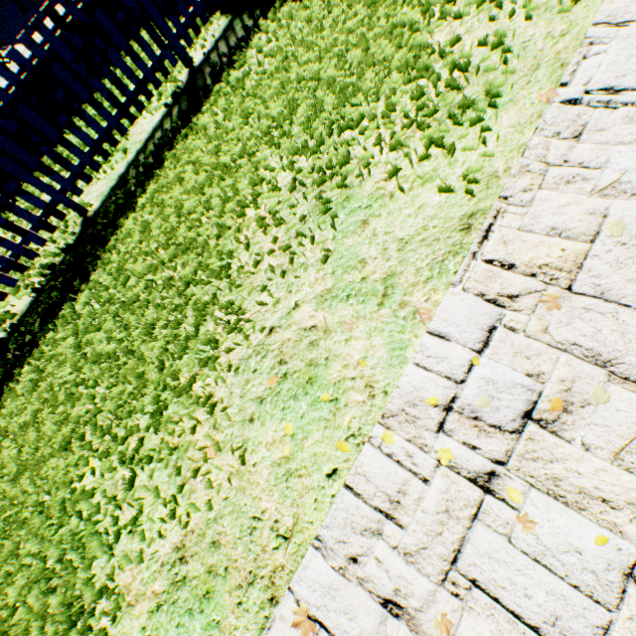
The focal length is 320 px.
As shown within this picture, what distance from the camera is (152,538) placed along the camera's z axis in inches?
88.7

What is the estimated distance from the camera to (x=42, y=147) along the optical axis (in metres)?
3.78

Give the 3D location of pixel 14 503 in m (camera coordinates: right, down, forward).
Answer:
(-2.73, 1.67, 2.86)

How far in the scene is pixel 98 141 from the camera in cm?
420

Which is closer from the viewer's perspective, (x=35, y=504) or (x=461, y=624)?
(x=461, y=624)

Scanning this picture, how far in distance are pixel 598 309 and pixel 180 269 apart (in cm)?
318

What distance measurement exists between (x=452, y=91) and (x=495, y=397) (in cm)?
245

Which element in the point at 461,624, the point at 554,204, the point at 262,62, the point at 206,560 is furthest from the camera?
the point at 262,62

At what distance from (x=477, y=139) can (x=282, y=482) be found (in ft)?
9.11

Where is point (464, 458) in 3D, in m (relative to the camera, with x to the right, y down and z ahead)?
(0.76, 0.73, 1.65)

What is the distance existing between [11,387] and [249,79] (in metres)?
4.51

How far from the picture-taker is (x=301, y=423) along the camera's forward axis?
213 centimetres

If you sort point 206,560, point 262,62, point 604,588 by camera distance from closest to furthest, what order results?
point 604,588 → point 206,560 → point 262,62

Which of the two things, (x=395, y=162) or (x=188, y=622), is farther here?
(x=395, y=162)

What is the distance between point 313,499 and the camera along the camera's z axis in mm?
1932

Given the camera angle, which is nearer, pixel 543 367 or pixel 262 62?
pixel 543 367

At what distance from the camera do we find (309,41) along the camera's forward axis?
11.8 feet

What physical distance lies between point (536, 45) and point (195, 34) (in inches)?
177

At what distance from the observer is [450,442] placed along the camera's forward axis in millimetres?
1698

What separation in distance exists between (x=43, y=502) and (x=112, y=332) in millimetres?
1567

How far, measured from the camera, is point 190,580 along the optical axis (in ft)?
6.75

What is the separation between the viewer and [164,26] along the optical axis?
4242 millimetres

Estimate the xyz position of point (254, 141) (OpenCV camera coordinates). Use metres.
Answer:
(-0.67, -1.87, 3.37)
